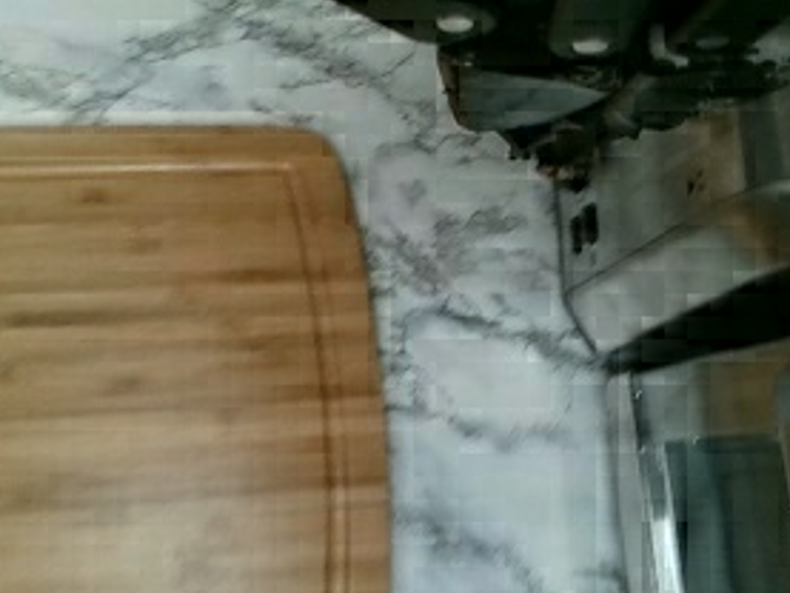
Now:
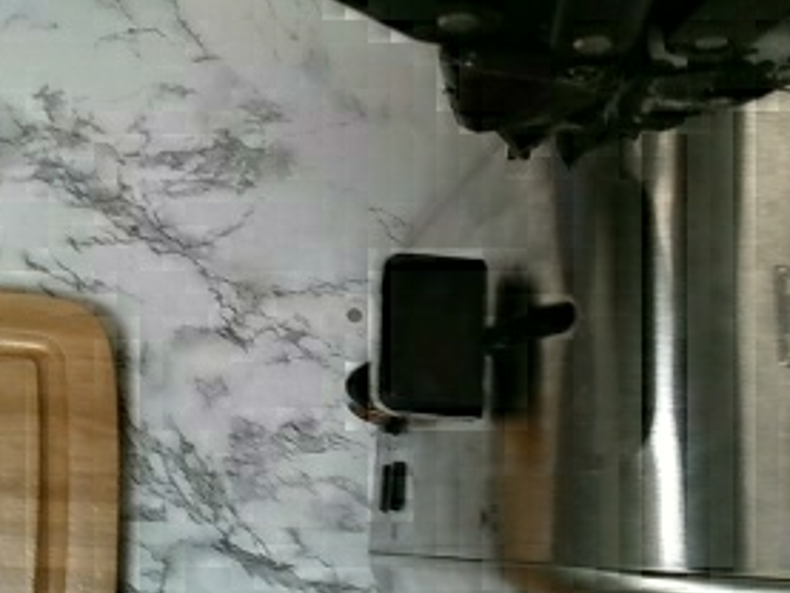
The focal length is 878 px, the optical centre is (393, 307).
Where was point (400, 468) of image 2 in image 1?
[591, 209]
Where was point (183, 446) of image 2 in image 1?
[399, 238]
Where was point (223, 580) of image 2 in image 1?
[449, 337]
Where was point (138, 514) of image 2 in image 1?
[375, 293]
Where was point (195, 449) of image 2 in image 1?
[408, 239]
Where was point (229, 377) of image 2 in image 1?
[425, 180]
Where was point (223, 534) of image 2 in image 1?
[443, 302]
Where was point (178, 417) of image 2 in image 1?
[391, 216]
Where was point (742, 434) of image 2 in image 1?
out of view
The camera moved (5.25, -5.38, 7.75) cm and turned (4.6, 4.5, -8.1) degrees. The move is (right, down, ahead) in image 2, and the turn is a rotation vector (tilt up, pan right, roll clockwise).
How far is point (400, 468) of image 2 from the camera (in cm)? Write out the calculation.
Same point in image 1: (591, 209)
Lens distortion: small
With the camera's turn undone = (591, 209) rotated by (-4.6, -4.5, 8.1) degrees = (526, 304)
Disparity in y = 304 - 468 = -164 px
Pixels from centre = 304 - 307 = -3 px
Depth = (focal length * move down - pixels from centre * move ahead) / disparity = (878 * (-5.38) - (-3) * 7.75) / (-164) = (-4723.64 - (-23.25)) / (-164) = -4700.39 / (-164) = 28.7 cm
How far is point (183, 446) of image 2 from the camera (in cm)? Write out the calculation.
Same point in image 1: (399, 238)
Lens distortion: small
With the camera's turn undone = (399, 238) rotated by (-4.6, -4.5, 8.1) degrees = (335, 305)
Disparity in x = 335 - 183 = 152 px
Pixels from centre = 335 - 393 = -58 px
Depth = (focal length * move right - pixels from centre * move ahead) / disparity = (878 * 5.25 - (-58) * 7.75) / 152 = (4609.5 - (-449.5)) / 152 = 5059 / 152 = 33.3 cm
